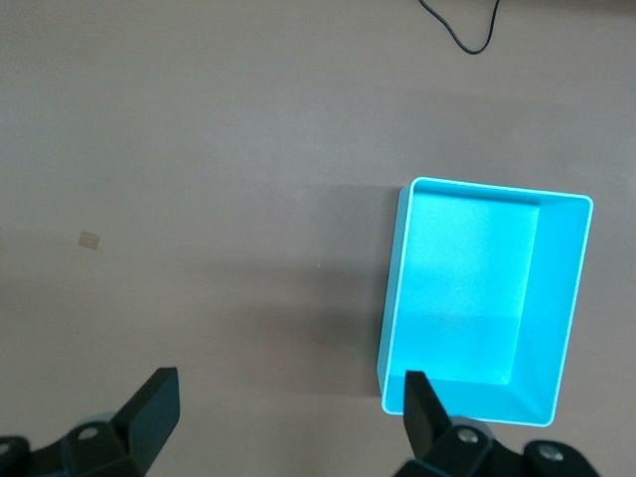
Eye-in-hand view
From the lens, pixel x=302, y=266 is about 599 mm away.
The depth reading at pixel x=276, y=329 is 607 mm.
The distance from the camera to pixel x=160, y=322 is 602 mm.
